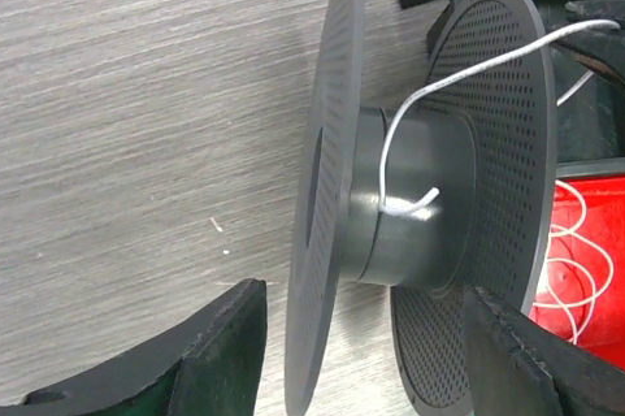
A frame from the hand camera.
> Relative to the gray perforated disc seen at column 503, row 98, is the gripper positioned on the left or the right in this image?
left
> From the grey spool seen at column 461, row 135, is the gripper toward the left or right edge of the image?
left
